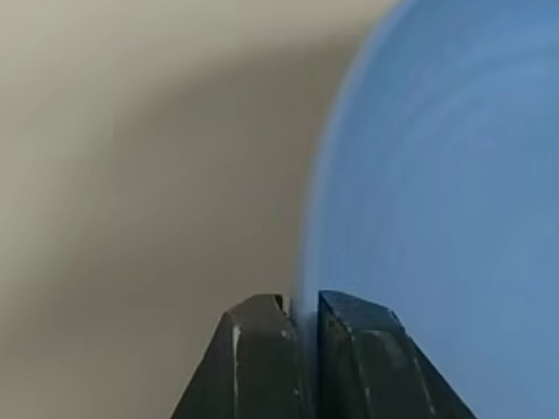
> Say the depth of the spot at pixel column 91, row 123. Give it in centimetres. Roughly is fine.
16cm.
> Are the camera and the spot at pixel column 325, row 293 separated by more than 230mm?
No.
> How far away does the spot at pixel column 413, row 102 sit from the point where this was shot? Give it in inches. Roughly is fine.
5in.
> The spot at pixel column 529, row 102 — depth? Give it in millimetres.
150mm.
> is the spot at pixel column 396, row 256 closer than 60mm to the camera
No.
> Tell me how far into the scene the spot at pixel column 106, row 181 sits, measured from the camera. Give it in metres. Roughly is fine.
0.16m.
